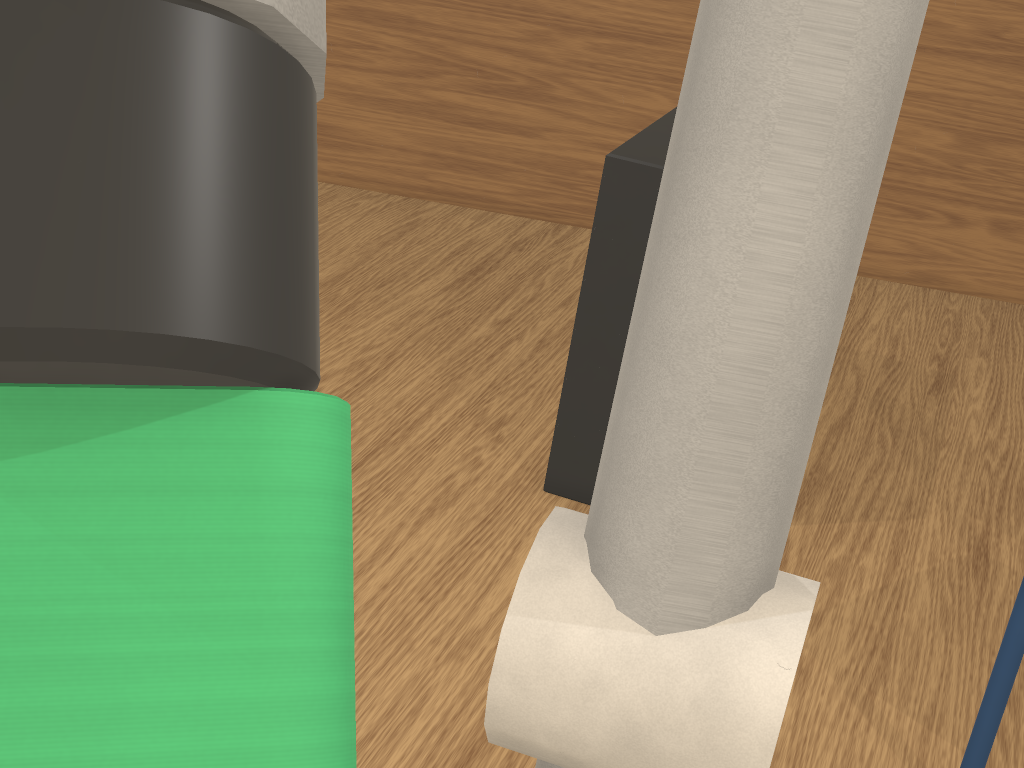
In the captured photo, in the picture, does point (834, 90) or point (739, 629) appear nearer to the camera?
point (834, 90)

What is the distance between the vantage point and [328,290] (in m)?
3.305

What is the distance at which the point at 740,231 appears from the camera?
1.498 ft

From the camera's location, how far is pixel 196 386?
17.7cm

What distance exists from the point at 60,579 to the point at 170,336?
0.099ft

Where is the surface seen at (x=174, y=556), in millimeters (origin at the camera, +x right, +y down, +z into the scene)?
(-38, 20, 172)

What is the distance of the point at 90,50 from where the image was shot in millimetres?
165

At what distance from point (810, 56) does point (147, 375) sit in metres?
0.311

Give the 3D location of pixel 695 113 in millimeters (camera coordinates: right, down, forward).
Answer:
(56, -82, 462)

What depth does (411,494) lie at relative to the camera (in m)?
2.493

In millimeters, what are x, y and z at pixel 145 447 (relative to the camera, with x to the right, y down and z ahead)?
(-42, 7, 174)

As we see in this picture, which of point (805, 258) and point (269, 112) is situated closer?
point (269, 112)

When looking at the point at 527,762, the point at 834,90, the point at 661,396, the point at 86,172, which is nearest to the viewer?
the point at 86,172

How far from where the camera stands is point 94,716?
0.167 meters

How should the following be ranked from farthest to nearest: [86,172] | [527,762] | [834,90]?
[527,762] → [834,90] → [86,172]

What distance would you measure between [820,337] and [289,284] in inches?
12.48

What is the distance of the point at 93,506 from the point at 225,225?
3.5 cm

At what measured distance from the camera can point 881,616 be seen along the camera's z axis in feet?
7.770

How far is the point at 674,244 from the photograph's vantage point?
472 mm

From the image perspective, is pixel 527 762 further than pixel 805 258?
Yes

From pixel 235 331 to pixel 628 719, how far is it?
354 mm

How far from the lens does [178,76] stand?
17.0 centimetres
